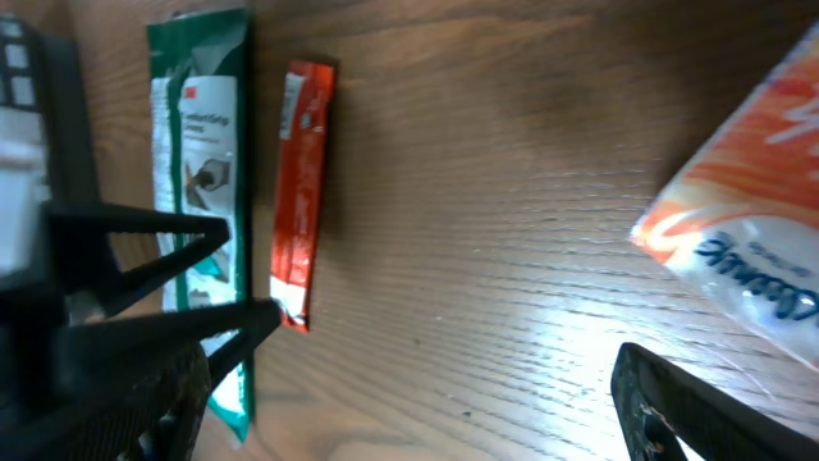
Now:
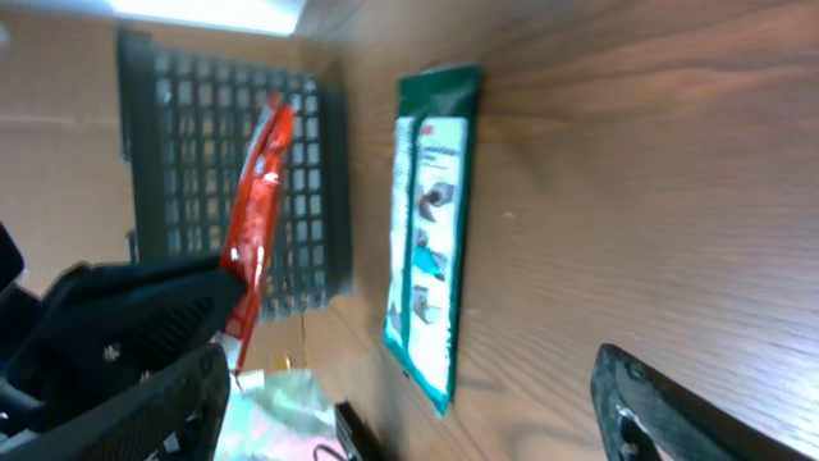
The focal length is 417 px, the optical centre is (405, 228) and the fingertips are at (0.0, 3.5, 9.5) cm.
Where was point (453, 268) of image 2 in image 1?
[237, 265]
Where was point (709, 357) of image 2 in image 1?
[517, 333]
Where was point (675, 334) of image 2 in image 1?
[480, 313]
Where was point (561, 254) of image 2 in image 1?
[361, 237]
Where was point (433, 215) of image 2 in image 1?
[205, 202]
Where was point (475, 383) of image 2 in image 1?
[277, 396]
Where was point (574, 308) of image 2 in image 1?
[380, 297]
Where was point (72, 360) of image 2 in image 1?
out of view
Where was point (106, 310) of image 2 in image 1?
out of view
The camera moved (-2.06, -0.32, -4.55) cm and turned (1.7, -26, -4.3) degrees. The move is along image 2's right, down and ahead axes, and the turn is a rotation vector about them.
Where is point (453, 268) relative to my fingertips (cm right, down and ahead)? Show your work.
Same point in image 1: (237, 265)
Lens distortion: small
Corrected for the turn = (237, 265) rotated by (-1.7, 26, 4.3) degrees = (432, 270)
Parallax in x = 432 - 453 = -21 px
Pixels from centre = 432 - 405 = 27 px
Depth = (focal length * move right - pixels from centre * move ahead) / parallax = (417 * (-2.06) - 27 * (-4.55)) / (-21) = (-859.02 - (-122.85)) / (-21) = -736.17 / (-21) = 35.1 cm
Right of the camera = (x - centre x) * depth / focal length = (453 - 405) * 35.1 / 417 = 4.0 cm
Down from the camera = (y - centre y) * depth / focal length = (268 - 228) * 35.1 / 417 = 3.4 cm
From the fingertips = (right, down, depth) - fingertips = (4.0, 3.4, 35.1) - (0.0, 3.5, 9.5) = (4.0, -0.1, 25.6) cm
Between the fingers? no
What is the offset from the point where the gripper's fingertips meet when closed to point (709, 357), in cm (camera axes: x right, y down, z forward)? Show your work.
Same point in image 1: (517, 333)
Lens distortion: too large to triangulate
Depth by eye ≈ 17.4 cm
Right of the camera ≈ 12.9 cm
Down from the camera ≈ 5.5 cm
From the fingertips = (right, down, depth) - fingertips = (12.9, 5.5, 17.4) - (0.0, 3.5, 9.5) = (12.9, 2.0, 7.9) cm
Between the fingers? no
